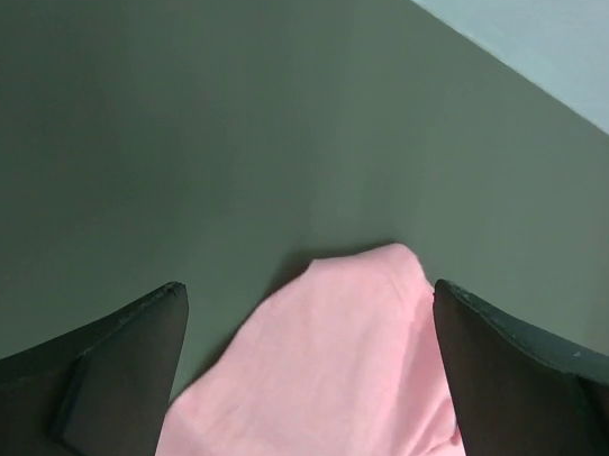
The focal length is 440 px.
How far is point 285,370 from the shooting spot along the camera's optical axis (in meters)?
0.221

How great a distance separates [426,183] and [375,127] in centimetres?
5.0

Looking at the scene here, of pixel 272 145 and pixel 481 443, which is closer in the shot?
pixel 481 443

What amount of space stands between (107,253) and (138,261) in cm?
1.3

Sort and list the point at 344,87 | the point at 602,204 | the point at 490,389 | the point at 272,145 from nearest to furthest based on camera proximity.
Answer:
the point at 490,389 < the point at 272,145 < the point at 344,87 < the point at 602,204

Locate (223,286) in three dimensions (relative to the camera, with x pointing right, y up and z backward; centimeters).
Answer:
(-3.8, -2.8, -20.5)

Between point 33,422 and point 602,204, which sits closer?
point 33,422

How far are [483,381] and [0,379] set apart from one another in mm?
98

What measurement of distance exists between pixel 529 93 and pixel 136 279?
0.981 feet

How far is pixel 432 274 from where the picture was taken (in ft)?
0.900

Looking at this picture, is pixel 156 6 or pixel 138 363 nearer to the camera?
pixel 138 363

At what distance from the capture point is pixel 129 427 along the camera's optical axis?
0.102 meters

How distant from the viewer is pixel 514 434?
0.088 meters

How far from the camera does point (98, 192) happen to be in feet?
0.581

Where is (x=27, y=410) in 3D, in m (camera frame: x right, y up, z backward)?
(-0.042, -0.028, -0.066)

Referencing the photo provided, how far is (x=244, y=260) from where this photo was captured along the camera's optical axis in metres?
0.210

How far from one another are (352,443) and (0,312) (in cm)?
18.7

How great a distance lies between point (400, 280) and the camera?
0.828 feet

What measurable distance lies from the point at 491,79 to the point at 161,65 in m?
0.220

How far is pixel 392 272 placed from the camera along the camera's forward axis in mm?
249

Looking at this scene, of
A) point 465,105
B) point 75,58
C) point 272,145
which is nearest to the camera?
point 75,58

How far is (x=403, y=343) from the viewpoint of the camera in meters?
0.262

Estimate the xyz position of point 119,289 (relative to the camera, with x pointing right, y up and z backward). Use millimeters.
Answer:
(-77, -26, -182)
